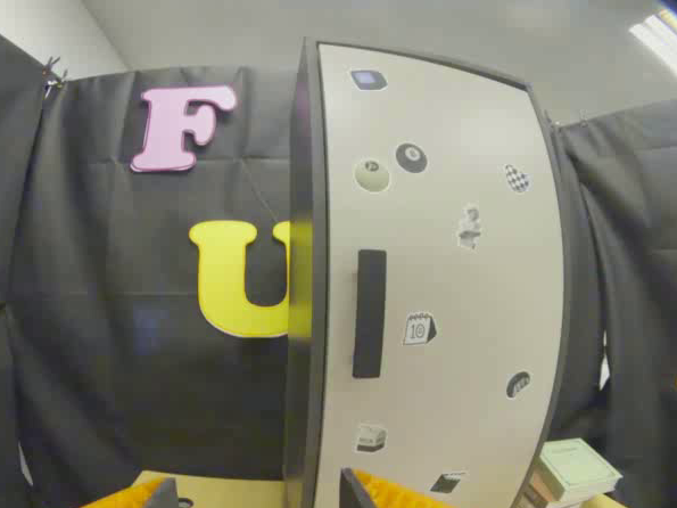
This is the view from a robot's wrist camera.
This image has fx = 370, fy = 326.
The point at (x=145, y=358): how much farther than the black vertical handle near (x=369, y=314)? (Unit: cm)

by 36.2 centimetres

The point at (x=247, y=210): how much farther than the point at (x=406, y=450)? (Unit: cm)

by 51.3 centimetres

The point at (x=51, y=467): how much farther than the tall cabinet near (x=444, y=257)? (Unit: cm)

by 15.2 centimetres

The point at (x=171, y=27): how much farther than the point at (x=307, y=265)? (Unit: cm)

by 164.2 centimetres

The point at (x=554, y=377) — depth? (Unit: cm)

About 46.2 centimetres.

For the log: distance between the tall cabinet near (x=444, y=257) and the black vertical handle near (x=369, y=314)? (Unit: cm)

Around 13.1 centimetres.

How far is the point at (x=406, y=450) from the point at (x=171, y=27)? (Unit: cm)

It's about 315.8 centimetres.

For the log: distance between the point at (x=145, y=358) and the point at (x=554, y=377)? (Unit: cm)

It's about 87.2 centimetres.

